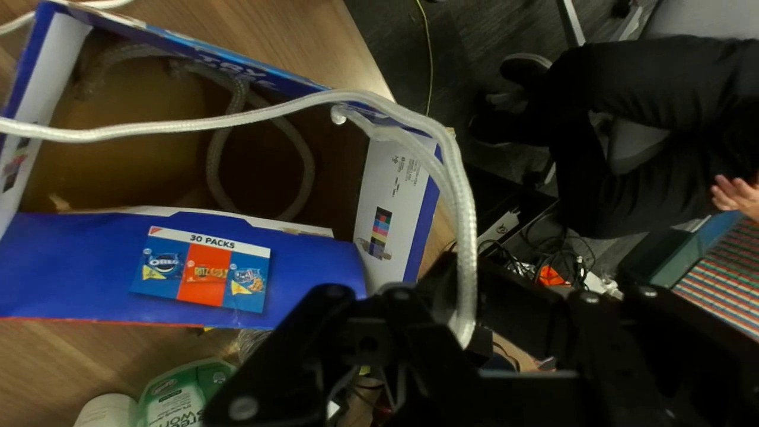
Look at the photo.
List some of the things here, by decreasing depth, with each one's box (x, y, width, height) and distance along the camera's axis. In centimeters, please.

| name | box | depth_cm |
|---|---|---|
| black shoe | [468, 111, 65, 37] | 133.1 |
| black shoe | [500, 53, 52, 42] | 127.1 |
| orange plastic object | [538, 266, 28, 21] | 105.4 |
| gray chair | [607, 0, 152, 174] | 96.6 |
| green plastic bottle | [136, 358, 99, 69] | 46.7 |
| blue cardboard box | [0, 1, 438, 328] | 27.4 |

